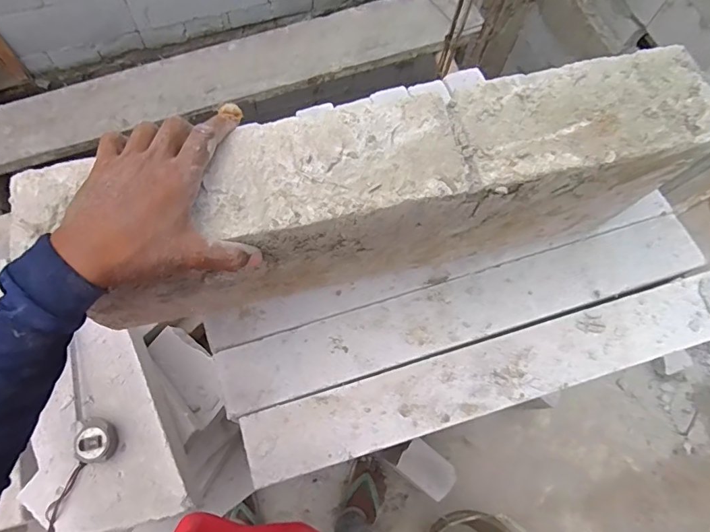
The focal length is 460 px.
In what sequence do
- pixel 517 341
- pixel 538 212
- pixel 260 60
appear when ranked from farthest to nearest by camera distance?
pixel 260 60 → pixel 517 341 → pixel 538 212

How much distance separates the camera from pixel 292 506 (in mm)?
1286

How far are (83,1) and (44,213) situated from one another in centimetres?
176.8

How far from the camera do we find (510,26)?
2534 millimetres

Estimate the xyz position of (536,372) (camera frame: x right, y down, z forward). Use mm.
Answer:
(199, 118, 534)

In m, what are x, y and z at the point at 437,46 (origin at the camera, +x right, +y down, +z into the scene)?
(0.302, -0.820, 1.755)

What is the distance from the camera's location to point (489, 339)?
54.1 centimetres

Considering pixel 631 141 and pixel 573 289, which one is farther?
pixel 573 289

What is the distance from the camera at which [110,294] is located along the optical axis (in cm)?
39.0

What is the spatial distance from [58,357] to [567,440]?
1494 mm

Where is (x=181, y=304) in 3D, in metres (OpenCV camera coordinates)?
(-0.188, 0.042, 0.482)

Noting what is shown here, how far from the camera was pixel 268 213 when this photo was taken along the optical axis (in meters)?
0.36

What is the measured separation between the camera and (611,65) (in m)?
0.43

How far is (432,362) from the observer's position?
525 millimetres

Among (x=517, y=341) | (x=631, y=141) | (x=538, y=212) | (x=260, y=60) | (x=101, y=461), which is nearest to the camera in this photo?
(x=631, y=141)

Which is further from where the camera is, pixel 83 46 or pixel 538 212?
pixel 83 46

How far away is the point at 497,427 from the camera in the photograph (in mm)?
1425

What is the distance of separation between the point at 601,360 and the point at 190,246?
466mm

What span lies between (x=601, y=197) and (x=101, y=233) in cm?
46.2

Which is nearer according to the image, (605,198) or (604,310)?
(605,198)

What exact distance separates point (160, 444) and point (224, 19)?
1816mm

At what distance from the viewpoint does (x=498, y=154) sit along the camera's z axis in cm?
39.2

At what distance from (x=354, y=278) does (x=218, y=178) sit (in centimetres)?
22.8
